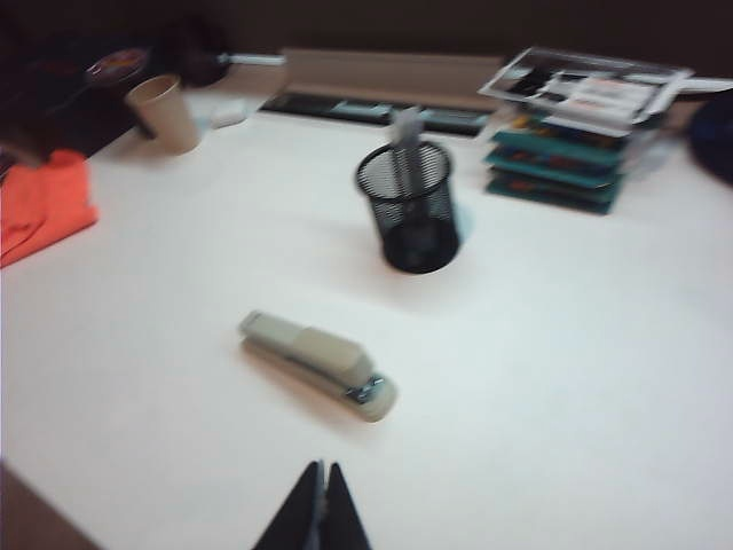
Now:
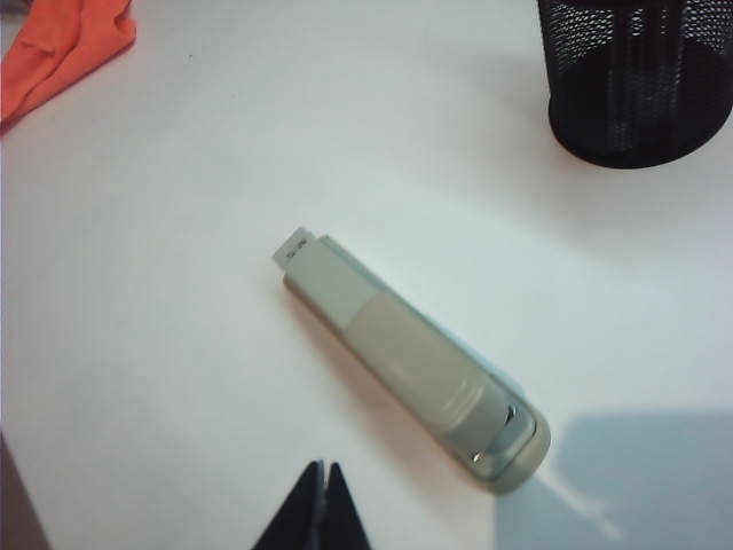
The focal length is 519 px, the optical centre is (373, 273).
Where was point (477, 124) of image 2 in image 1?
[347, 258]
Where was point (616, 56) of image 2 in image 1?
[406, 222]
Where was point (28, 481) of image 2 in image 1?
[50, 505]
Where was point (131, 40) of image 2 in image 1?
[95, 219]
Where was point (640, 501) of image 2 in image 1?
[439, 407]
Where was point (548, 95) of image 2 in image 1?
[380, 243]
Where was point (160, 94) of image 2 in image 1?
[128, 252]
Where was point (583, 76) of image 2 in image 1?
[394, 231]
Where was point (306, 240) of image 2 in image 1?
[259, 313]
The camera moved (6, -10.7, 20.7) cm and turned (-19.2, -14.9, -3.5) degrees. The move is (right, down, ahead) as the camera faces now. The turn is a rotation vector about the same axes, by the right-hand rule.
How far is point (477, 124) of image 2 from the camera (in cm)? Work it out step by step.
In image 1: (347, 258)
Lens distortion: small
With the camera's turn undone = (347, 258) rotated by (19.2, 14.9, 3.5) degrees = (495, 75)
Disparity in y = 75 - 124 = -49 px
Pixels from centre = 75 - 273 = -198 px
Depth = (focal length * move down - pixels from centre * move ahead) / disparity = (519 * (-10.7) - (-198) * 20.7) / (-49) = (-5553.3 - (-4098.6)) / (-49) = -1454.7 / (-49) = 29.7 cm
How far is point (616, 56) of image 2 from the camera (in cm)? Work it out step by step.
In image 1: (406, 222)
Lens distortion: small
With the camera's turn undone = (406, 222) rotated by (19.2, 14.9, 3.5) degrees = (569, 31)
Disparity in x = 569 - 616 = -47 px
Pixels from centre = 569 - 373 = 196 px
Depth = (focal length * move right - pixels from centre * move ahead) / disparity = (519 * 6 - 196 * 20.7) / (-47) = (3114 - 4057.2) / (-47) = -943.2 / (-47) = 20.1 cm
